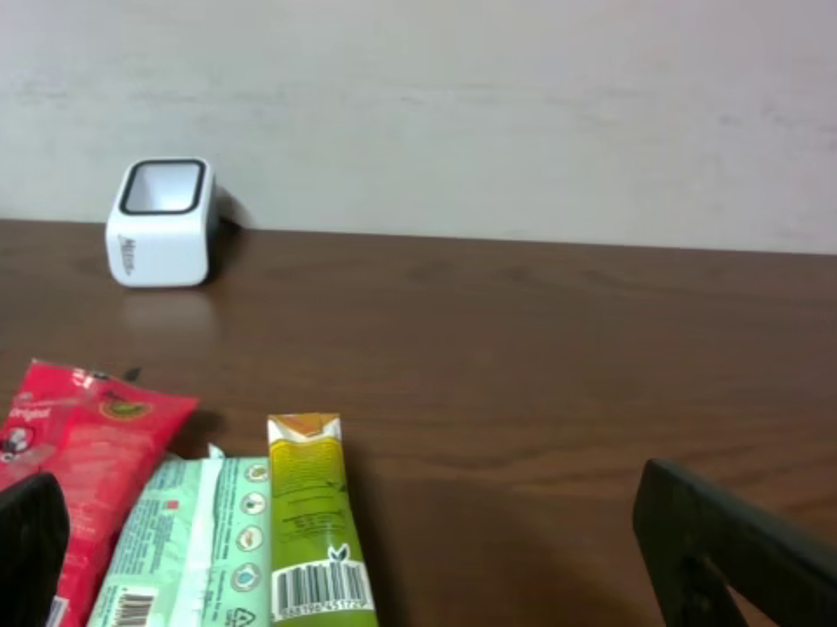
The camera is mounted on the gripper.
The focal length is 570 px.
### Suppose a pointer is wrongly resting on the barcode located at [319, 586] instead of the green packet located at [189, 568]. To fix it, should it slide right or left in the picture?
left

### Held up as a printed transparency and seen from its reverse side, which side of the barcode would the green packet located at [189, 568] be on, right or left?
right

